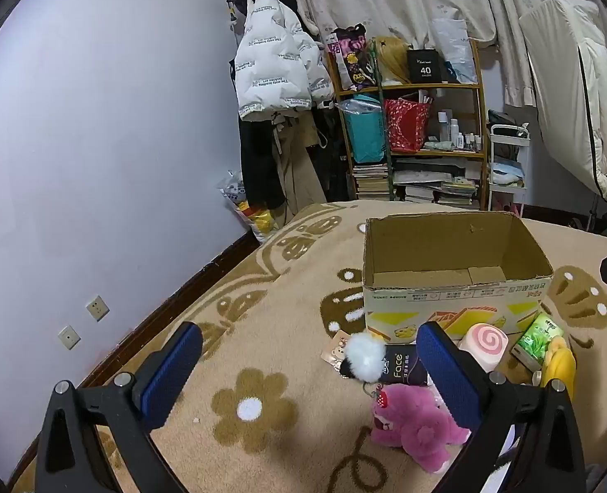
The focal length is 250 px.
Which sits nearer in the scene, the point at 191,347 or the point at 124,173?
the point at 191,347

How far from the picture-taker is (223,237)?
134.3 cm

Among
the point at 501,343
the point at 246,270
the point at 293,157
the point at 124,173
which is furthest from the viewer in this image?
the point at 293,157

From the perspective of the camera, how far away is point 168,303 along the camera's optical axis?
3.605 feet

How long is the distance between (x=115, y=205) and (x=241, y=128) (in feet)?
2.243

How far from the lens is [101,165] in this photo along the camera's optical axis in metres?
0.767

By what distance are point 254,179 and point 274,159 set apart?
13.6 centimetres

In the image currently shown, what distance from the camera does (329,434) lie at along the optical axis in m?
0.222

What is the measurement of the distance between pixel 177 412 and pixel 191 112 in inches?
49.29

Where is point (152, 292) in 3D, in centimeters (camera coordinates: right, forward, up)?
(-71.5, 104.0, -21.4)

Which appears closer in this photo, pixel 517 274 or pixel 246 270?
pixel 517 274

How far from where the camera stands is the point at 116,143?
2.630 feet

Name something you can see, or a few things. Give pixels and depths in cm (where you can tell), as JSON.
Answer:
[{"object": "yellow plush", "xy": [559, 365]}, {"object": "green pack", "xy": [538, 342]}, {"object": "bed cover", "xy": [251, 311], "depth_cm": 40.6}]

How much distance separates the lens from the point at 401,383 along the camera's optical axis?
23.1 cm

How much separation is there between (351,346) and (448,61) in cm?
118.6

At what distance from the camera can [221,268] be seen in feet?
4.420

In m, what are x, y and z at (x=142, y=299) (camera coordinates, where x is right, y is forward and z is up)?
(-0.749, 0.999, -0.243)

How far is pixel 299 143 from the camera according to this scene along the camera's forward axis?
1183mm
